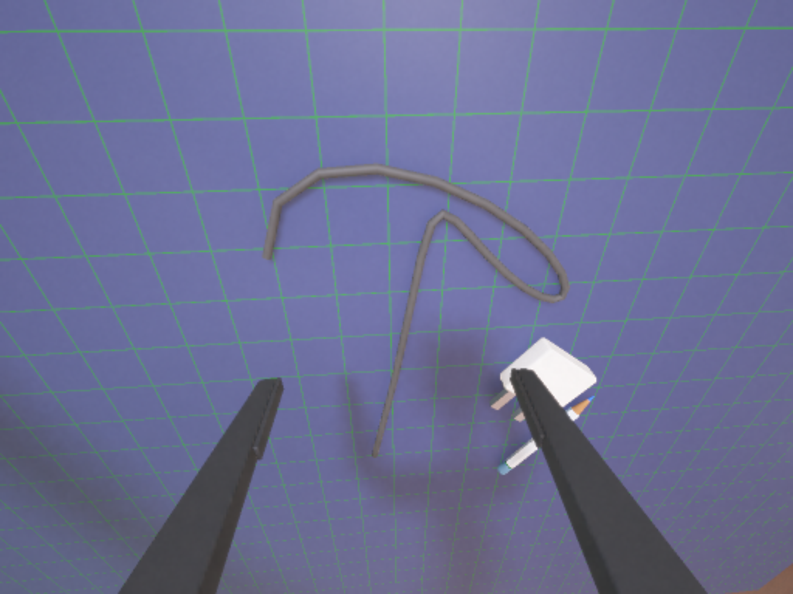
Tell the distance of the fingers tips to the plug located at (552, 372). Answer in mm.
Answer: 130
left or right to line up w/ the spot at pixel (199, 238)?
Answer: left
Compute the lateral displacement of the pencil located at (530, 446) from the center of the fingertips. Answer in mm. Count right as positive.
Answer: 99
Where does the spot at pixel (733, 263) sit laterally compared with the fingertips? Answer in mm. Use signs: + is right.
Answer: 186
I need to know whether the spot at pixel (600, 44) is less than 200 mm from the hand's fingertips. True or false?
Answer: true
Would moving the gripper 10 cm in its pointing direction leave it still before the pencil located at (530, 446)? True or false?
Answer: false
